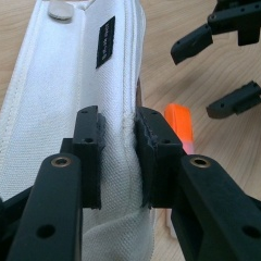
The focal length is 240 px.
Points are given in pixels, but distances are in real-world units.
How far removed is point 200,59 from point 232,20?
4.05 inches

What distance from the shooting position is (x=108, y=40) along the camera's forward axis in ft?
0.54

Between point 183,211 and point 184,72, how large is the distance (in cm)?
23.8

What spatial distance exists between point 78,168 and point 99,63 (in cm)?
10.7

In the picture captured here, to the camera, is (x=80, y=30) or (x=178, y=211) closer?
(x=178, y=211)

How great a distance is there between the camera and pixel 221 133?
0.26 meters

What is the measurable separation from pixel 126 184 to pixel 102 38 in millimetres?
120

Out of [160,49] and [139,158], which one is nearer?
[139,158]

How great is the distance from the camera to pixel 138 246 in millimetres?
92

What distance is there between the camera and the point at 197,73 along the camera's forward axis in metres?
0.30

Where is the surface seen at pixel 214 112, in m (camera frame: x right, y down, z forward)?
(0.067, -0.015, 0.200)

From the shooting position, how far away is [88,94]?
161 millimetres

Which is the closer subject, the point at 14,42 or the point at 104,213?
the point at 104,213

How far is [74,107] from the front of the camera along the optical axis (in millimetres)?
183

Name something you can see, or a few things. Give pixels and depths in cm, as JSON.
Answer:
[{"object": "cream woven-cloth pencil case", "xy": [73, 102], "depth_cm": 18.5}]

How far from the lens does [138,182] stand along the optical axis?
9.5cm

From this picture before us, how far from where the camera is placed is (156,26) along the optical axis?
0.32 m

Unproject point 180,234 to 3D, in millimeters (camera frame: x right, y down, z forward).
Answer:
(16, 33, 77)
